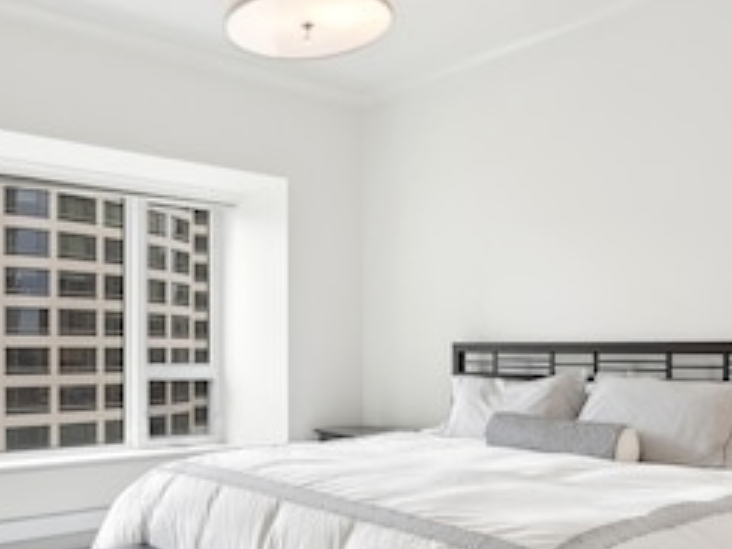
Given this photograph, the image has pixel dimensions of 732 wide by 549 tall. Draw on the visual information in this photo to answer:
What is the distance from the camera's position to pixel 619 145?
4021mm

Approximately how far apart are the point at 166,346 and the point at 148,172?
1142 mm

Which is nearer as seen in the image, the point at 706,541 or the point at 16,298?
the point at 706,541

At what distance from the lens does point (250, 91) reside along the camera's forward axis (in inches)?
183

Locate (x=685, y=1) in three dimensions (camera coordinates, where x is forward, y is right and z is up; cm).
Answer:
(384, 133, 115)

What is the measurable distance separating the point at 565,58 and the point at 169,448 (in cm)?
303

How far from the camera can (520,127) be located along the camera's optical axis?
4424 millimetres

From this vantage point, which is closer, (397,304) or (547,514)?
(547,514)

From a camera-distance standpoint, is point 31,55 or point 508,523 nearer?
point 508,523

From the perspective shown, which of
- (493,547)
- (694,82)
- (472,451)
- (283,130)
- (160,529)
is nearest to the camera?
(493,547)

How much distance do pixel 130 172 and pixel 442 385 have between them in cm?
216

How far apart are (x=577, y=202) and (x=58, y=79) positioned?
259 cm

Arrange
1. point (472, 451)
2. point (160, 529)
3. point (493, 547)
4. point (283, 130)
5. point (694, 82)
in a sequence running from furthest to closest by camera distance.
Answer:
point (283, 130)
point (694, 82)
point (472, 451)
point (160, 529)
point (493, 547)

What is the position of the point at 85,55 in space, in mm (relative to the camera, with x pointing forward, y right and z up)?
(3901, -1406, 1072)

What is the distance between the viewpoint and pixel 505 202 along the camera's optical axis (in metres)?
4.45

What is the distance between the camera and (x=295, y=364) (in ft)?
15.7

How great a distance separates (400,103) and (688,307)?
213 centimetres

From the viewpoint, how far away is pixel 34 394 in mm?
4333

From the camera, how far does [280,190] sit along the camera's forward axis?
485cm

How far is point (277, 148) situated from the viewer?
4752 millimetres

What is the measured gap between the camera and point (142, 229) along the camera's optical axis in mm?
4875

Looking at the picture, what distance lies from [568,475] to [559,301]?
5.20 feet

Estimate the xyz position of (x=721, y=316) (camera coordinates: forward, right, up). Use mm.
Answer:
(3637, 1454, -201)
